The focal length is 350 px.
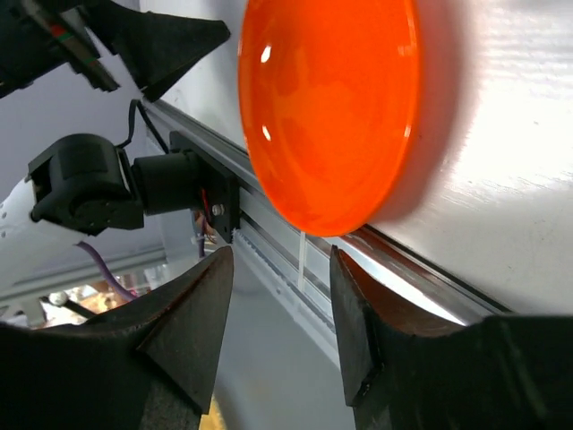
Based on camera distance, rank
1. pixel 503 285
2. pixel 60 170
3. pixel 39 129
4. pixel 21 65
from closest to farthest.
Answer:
1. pixel 503 285
2. pixel 21 65
3. pixel 60 170
4. pixel 39 129

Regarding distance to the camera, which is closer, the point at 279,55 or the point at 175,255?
the point at 279,55

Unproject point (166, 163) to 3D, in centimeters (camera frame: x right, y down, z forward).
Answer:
(-12.9, -5.1, 35.6)

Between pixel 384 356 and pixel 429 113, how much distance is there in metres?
0.11

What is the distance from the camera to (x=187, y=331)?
88 millimetres

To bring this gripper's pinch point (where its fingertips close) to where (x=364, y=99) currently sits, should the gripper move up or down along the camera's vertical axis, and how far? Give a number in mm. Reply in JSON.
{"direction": "up", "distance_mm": 71}

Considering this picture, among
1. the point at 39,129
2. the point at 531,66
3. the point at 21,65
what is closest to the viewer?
the point at 531,66

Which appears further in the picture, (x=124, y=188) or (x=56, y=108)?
(x=56, y=108)

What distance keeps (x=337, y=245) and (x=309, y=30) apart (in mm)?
119

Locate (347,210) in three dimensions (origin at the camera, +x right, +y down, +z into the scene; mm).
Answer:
(27, -1, 174)

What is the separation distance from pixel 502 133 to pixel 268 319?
259 mm

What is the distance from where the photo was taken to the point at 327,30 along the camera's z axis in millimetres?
175

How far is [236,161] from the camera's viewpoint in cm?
31.4

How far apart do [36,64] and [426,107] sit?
0.23 meters

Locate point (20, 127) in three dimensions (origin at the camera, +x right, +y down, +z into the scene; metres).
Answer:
(-0.410, -0.129, 0.522)

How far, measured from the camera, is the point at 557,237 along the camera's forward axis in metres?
0.11

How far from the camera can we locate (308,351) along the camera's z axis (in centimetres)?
26.6

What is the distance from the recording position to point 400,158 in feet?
0.44

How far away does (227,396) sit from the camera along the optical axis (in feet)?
1.74

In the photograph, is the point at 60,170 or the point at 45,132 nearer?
the point at 60,170

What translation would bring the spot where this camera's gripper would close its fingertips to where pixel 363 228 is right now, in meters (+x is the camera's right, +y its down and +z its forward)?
(0.042, -0.010, 0.037)

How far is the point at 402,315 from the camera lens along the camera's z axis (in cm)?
8.0

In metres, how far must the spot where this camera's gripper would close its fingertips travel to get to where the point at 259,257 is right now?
0.16

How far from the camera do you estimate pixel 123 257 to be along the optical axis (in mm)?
682

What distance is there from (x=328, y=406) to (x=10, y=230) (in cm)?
30.9

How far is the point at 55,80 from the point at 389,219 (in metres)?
0.57

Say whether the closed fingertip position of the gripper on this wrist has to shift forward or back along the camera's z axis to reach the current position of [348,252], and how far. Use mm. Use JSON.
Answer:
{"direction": "forward", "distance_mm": 50}
